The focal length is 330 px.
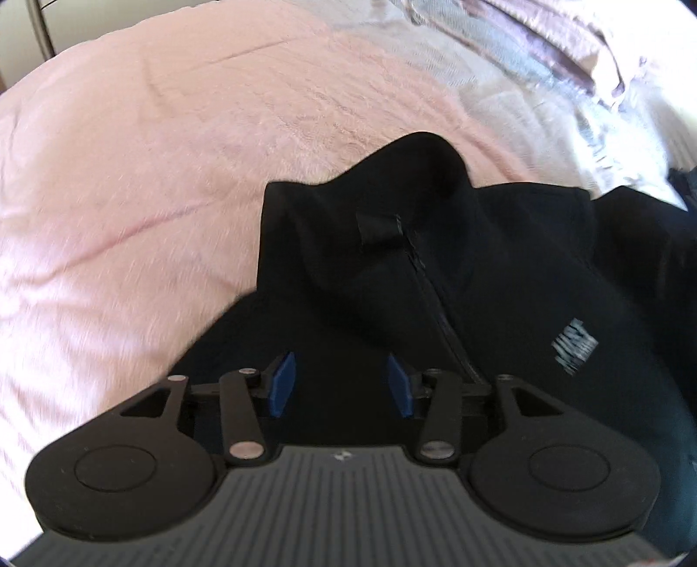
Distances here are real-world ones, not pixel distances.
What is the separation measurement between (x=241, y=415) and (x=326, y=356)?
0.332 ft

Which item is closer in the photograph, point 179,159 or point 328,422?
point 328,422

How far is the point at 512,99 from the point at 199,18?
55.9 centimetres

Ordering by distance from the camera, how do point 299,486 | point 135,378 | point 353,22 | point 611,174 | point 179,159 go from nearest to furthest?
point 299,486 → point 135,378 → point 179,159 → point 611,174 → point 353,22

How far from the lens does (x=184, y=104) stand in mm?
278

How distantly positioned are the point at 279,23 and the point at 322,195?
41.7 cm

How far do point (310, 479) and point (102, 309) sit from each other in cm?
18.6

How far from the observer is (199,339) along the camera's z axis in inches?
6.69

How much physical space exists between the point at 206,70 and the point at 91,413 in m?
0.382

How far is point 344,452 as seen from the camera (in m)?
0.061

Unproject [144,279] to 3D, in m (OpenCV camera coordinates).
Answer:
(-0.127, 0.002, 0.181)

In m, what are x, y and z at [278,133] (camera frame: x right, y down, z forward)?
(-0.057, -0.127, 0.266)

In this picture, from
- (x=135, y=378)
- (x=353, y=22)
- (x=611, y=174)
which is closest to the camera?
(x=135, y=378)

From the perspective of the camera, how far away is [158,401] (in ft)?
0.259

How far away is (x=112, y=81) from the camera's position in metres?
0.301

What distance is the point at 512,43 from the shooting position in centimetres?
49.3

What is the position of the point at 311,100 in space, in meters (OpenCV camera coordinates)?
(-0.033, -0.178, 0.296)

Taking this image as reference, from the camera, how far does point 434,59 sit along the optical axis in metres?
0.395

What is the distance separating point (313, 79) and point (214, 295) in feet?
0.894

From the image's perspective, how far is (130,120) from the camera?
259mm

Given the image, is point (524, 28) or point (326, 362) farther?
point (524, 28)

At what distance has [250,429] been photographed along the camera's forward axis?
68 millimetres

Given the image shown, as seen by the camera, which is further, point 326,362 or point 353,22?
point 353,22
